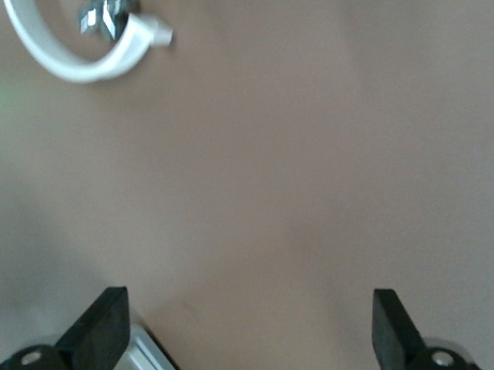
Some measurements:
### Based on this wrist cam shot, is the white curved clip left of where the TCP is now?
yes

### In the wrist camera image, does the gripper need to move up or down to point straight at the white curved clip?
up

